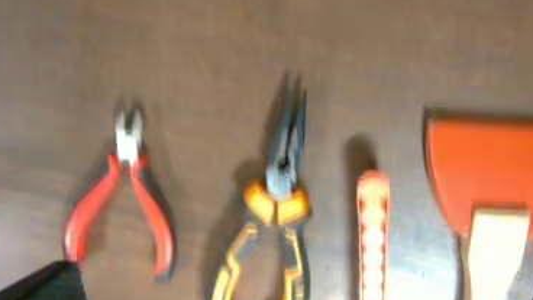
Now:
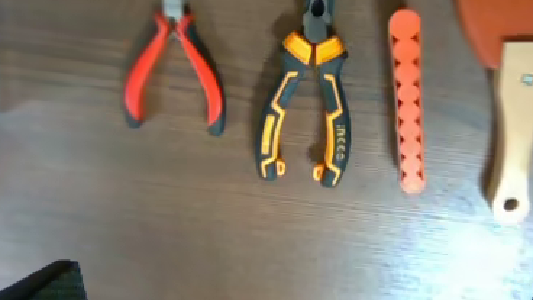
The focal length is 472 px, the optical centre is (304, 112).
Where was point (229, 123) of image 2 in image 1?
[178, 270]
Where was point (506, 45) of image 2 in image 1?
[477, 212]
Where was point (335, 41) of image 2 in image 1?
[299, 199]
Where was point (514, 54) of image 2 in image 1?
[485, 222]
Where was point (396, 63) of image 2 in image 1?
[362, 226]
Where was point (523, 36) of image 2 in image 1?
[494, 203]
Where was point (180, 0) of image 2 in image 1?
[136, 142]
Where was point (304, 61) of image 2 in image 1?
[265, 219]
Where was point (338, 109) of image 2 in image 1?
[298, 269]
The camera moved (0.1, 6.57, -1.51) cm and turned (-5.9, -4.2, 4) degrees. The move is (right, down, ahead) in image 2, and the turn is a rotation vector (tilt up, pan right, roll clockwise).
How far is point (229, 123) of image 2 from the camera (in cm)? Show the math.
Match in image 1: (178, 270)
Lens distortion: small
With the camera's turn undone = (178, 270) rotated by (5.9, 4.2, -4) degrees = (227, 222)
Disparity in y = 222 - 123 = 99 px
Pixels from centre = 222 - 112 = 110 px
Depth = (focal length * move down - pixels from centre * move ahead) / disparity = (472 * 6.57 - 110 * (-1.51)) / 99 = (3101.04 - (-166.1)) / 99 = 3267.14 / 99 = 33.0 cm
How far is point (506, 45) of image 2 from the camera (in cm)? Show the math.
Match in image 1: (477, 212)
Lens distortion: small
With the camera's turn undone = (477, 212) rotated by (5.9, 4.2, -4) degrees = (519, 151)
Disparity in y = 151 - 45 = 106 px
Pixels from centre = 151 - 112 = 39 px
Depth = (focal length * move down - pixels from centre * move ahead) / disparity = (472 * 6.57 - 39 * (-1.51)) / 106 = (3101.04 - (-58.89)) / 106 = 3159.93 / 106 = 29.8 cm
